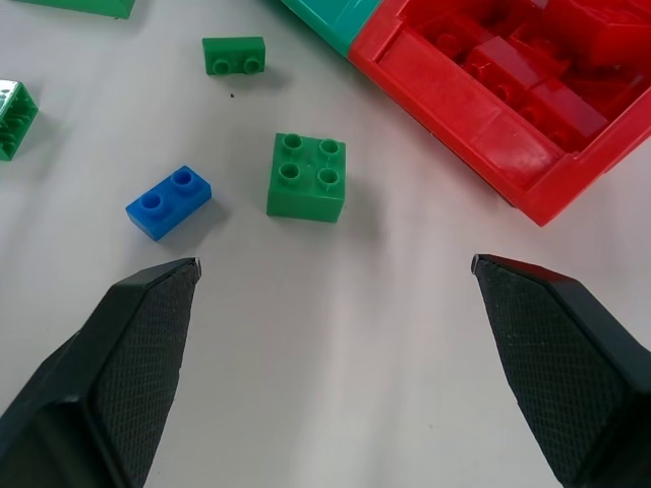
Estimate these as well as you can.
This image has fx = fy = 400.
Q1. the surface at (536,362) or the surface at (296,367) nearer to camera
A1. surface at (536,362)

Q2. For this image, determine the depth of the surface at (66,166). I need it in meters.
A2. 0.181

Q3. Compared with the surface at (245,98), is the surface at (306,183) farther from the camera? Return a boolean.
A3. False

